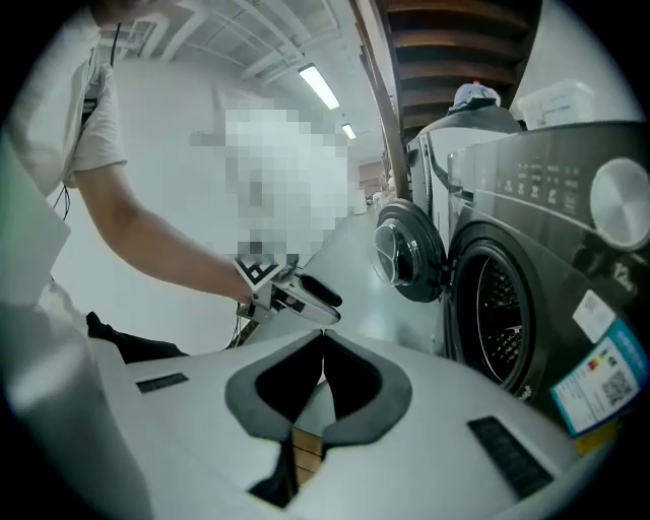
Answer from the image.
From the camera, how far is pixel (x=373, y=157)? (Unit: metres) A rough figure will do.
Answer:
Pixel (x=373, y=157) sits about 4.08 metres away.
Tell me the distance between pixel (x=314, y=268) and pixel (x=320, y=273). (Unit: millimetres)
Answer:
Around 179 millimetres, point to point.
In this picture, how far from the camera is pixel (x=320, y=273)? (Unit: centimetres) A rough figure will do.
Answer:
173 centimetres from the camera.
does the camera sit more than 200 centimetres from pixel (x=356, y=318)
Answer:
no
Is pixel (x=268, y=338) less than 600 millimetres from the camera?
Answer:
no
